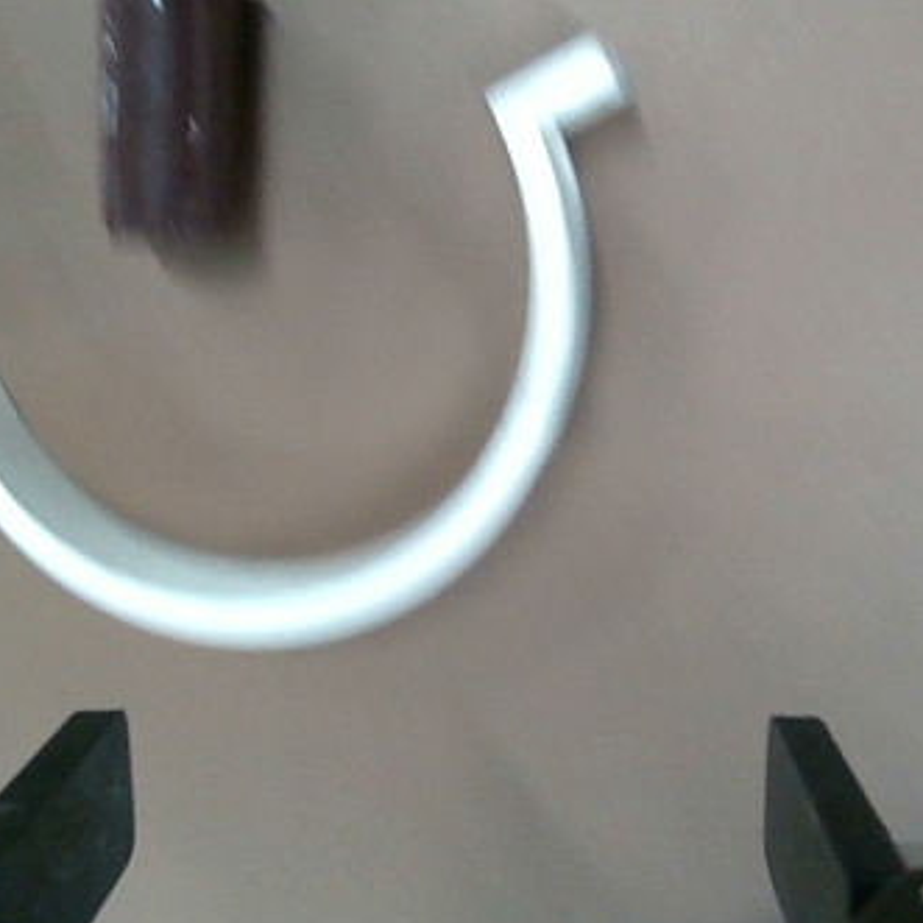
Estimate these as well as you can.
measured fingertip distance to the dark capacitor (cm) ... 15.4
